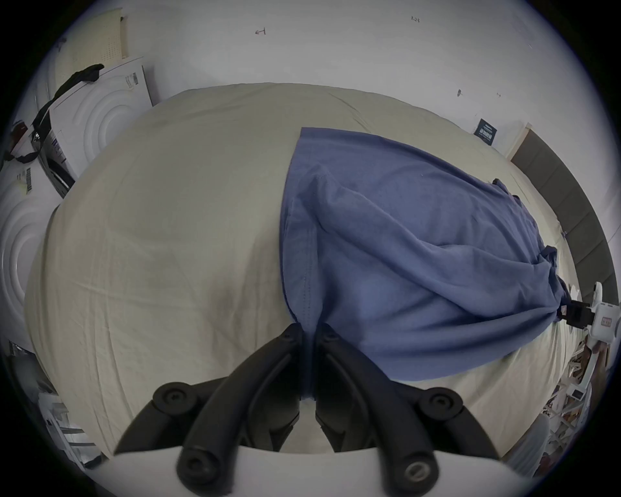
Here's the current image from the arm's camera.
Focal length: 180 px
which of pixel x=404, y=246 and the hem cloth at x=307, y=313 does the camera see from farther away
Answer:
Pixel x=404, y=246.
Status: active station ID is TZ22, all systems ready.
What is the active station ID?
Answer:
TZ22
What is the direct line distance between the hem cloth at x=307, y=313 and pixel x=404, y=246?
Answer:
9.7 cm.
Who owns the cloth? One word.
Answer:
Unknown
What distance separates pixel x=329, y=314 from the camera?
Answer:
12.2 cm.
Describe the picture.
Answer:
A black gripper holds the edge of a blue cloth lying on a beige covered surface, with another gripper at the cloth's far right end.
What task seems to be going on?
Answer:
Handling or folding a cloth
